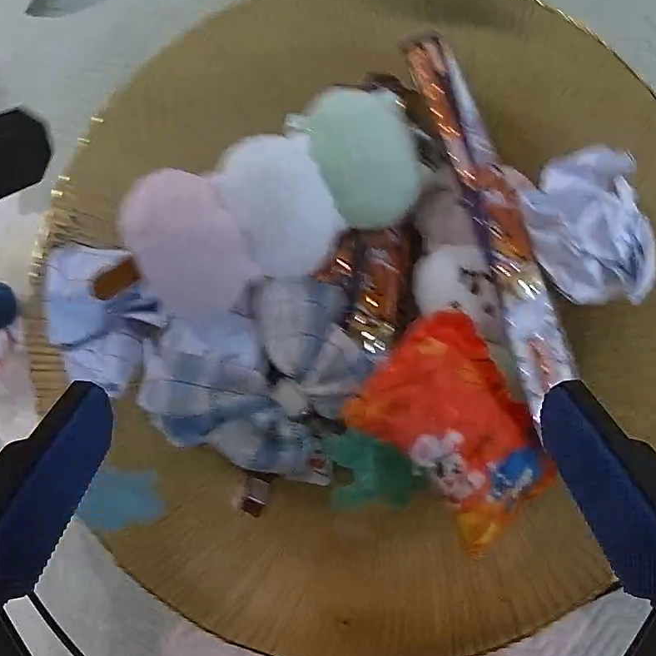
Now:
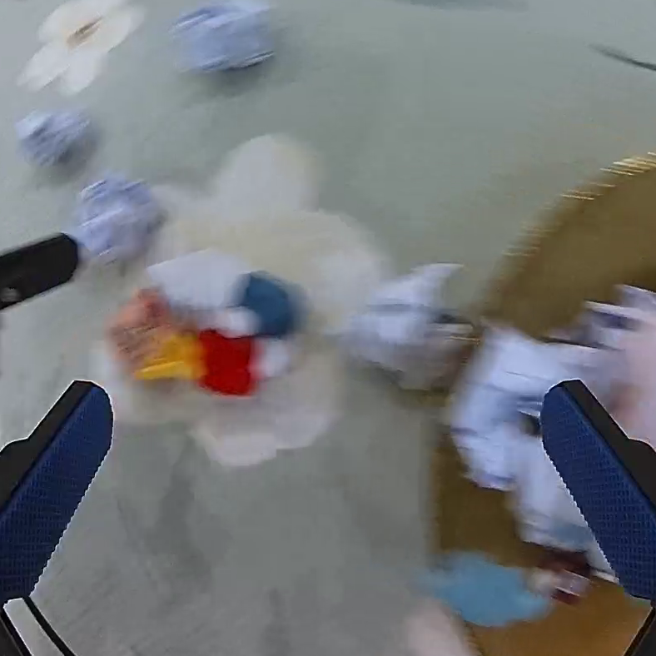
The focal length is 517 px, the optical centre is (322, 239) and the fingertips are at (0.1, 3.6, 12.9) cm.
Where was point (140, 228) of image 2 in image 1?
out of view
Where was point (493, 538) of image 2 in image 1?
[133, 448]
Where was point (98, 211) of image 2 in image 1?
out of view
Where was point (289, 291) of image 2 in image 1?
out of view
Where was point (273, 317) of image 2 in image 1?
out of view
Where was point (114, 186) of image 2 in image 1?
out of view
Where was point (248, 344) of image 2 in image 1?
out of view
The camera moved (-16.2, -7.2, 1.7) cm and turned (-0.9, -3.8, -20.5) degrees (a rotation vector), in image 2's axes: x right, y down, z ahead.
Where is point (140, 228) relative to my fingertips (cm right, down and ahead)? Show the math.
Match in image 1: out of view, so can't triangulate
Depth ≈ 32.0 cm
Right of the camera ≈ -11.8 cm
Down from the camera ≈ -0.7 cm
Offset = (right, down, depth) - fingertips = (-11.8, -0.7, 32.0) - (0.1, 3.6, 12.9) = (-11.9, -4.3, 19.1) cm
Would closing now pinch that exact spot? no
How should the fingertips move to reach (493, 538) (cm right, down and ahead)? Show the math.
Match in image 1: (133, 448)
Lens distortion: too large to triangulate
Depth ≈ 19.0 cm
Right of the camera ≈ 7.5 cm
Down from the camera ≈ 13.1 cm
Offset = (right, down, depth) - fingertips = (7.5, 13.1, 19.0) - (0.1, 3.6, 12.9) = (7.4, 9.5, 6.1) cm
Would closing now pinch that exact spot? no
